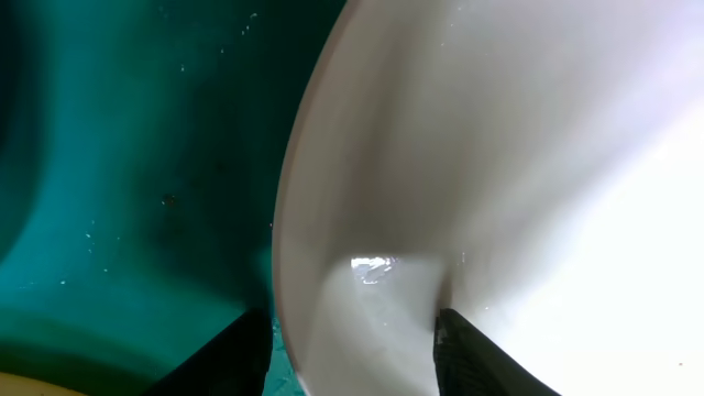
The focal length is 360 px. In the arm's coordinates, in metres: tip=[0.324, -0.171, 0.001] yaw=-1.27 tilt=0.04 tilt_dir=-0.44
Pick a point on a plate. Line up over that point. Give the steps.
Plate: pixel (492, 190)
Where the gripper would land: (350, 325)
Error right in the image ≈ 0.033 m
Error up in the image ≈ 0.038 m
Image right, in the arm's axes = (cos(yaw), sin(yaw)) = (cos(-1.27), sin(-1.27)) = (0.296, -0.955)
Image up, in the arm's axes = (-sin(yaw), cos(yaw)) = (0.955, 0.296)
Move = error right × image right + error up × image up = 0.033 × (0.296, -0.955) + 0.038 × (0.955, 0.296) = (0.046, -0.020) m
Goal = tip + move = (0.324, -0.171) + (0.046, -0.020) = (0.370, -0.191) m
Length of the move = √(0.046² + (-0.020)²) = 0.050 m
Lined up already (within 0.02 m)? 0.050 ≥ 0.02, so no
